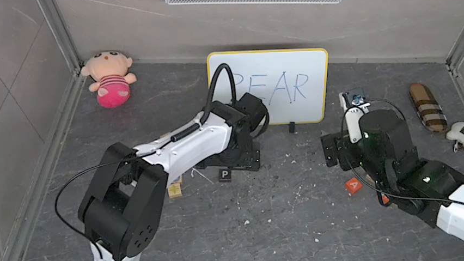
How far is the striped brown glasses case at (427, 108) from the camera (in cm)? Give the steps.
Edge pixels: (412, 83), (442, 134)
Real span ≈ 16.7 cm
Span in pixels = √((442 − 412)² + (134 − 83)²) = 59 px
Focal length ≈ 400 px
Depth = focal length × real span / span in pixels = 400 × 16.7 / 59 = 113.2 cm
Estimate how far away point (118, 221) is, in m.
0.51
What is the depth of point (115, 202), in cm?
52.9
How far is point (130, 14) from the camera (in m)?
1.13
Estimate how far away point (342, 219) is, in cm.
92.2
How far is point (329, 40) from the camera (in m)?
1.21
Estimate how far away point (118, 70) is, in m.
1.12
